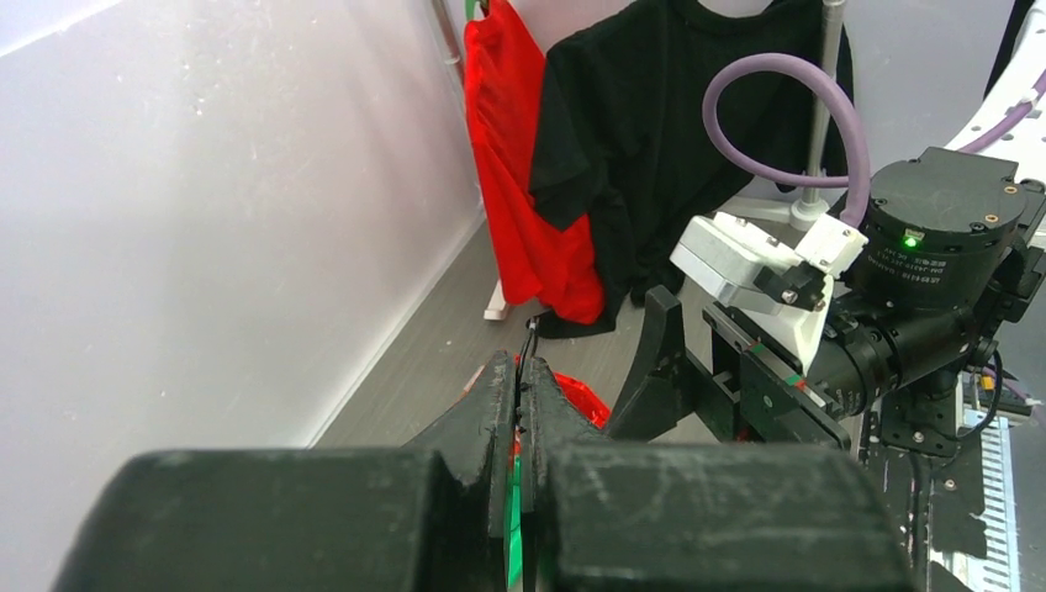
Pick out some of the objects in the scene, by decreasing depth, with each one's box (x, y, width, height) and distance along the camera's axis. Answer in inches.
red cloth: [465, 0, 139, 324], 29.1 in
black t-shirt: [530, 0, 293, 337], 25.7 in

